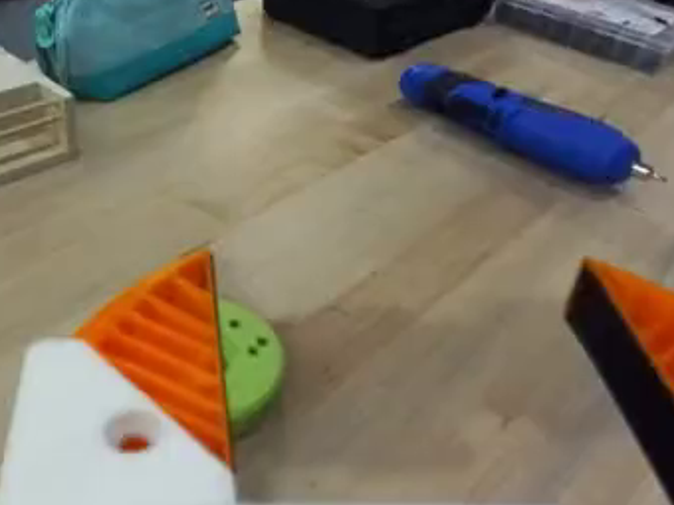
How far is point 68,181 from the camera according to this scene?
502mm

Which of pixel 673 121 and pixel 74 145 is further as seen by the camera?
pixel 673 121

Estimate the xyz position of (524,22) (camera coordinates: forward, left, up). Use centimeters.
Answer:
(85.5, -20.8, 26.0)

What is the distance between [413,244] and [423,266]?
24 mm

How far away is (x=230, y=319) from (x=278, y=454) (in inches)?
3.05

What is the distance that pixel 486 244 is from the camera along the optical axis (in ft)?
1.678

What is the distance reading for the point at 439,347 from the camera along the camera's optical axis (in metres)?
0.423

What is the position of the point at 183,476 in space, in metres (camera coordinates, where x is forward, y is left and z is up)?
(0.116, 0.025, -0.037)

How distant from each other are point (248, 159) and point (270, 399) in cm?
25.0

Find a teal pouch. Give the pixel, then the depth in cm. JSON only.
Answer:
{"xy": [137, 12], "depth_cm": 61.4}

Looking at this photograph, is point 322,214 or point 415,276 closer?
point 415,276

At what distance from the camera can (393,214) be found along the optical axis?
0.525 metres

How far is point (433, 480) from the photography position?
35.0cm

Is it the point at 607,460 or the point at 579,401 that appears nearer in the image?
the point at 607,460

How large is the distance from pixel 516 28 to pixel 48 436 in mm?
837

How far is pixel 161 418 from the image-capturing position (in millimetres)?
128

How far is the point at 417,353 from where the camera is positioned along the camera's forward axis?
0.416 m

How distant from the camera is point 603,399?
1.347 feet
